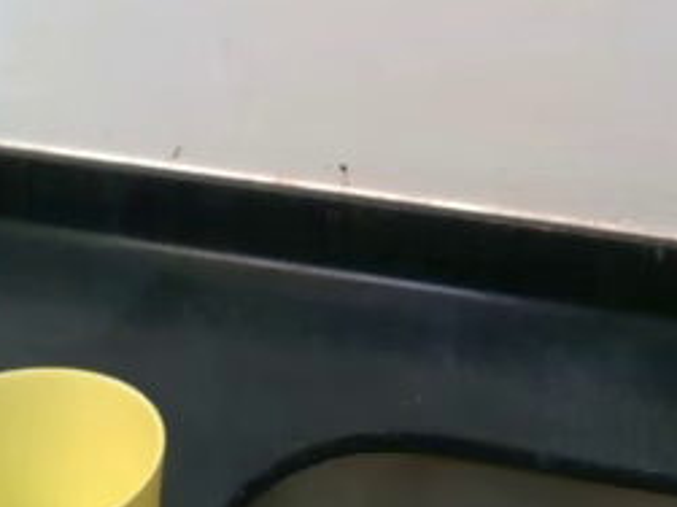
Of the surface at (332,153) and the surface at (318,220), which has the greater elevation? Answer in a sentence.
The one that's higher is the surface at (332,153).
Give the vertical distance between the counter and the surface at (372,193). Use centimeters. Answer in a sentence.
Relative to the counter, the height of the surface at (372,193) is 4.8 centimetres.
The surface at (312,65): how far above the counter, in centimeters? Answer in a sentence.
Relative to the counter, the height of the surface at (312,65) is 11.6 centimetres.
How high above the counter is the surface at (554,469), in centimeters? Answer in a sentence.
Relative to the counter, the height of the surface at (554,469) is 0.0 centimetres.
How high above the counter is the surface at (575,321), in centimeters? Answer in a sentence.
The surface at (575,321) is 0.0 centimetres above the counter.
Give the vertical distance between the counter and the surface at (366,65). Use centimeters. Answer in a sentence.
Measured up from the counter, the surface at (366,65) is at 11.9 centimetres.
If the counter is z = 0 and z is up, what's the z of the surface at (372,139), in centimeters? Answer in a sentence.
Measured up from the counter, the surface at (372,139) is at 7.7 centimetres.
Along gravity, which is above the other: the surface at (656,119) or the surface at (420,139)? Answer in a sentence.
Of the surface at (656,119) and the surface at (420,139), the surface at (656,119) is higher.
